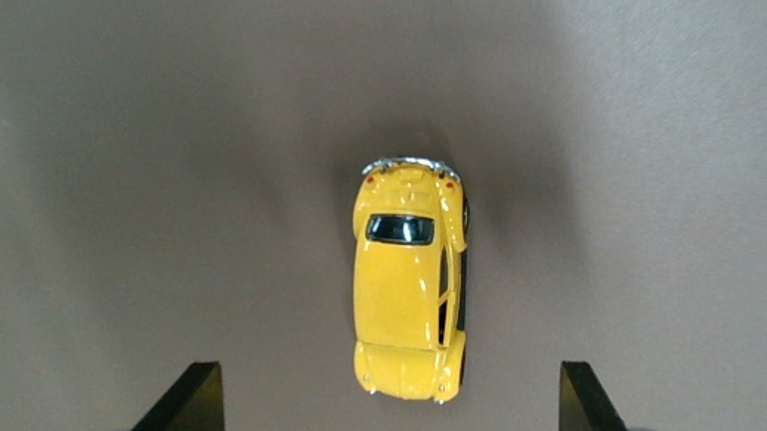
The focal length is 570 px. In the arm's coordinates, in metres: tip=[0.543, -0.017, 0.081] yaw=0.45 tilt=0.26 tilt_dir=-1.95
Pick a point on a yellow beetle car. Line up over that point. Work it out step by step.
Yellow beetle car: at (413, 213)
Going straight down, the gripper lands at: (428, 284)
Error right in the image ≈ -0.008 m
Error up in the image ≈ 0.025 m
Image right, in the arm's axes = (cos(yaw), sin(yaw)) = (cos(0.45), sin(0.45)) = (0.900, 0.435)
Image up, in the arm's axes = (-sin(yaw), cos(yaw)) = (-0.435, 0.900)
Move = error right × image right + error up × image up = -0.008 × (0.900, 0.435) + 0.025 × (-0.435, 0.900) = (-0.018, 0.019) m
Target = tip + move = (0.543, -0.017) + (-0.018, 0.019) = (0.525, 0.002) m
Distance to move = √((-0.018)² + 0.019²) = 0.026 m
Lined up before the move (within 0.02 m)? 0.026 ≥ 0.02, so no
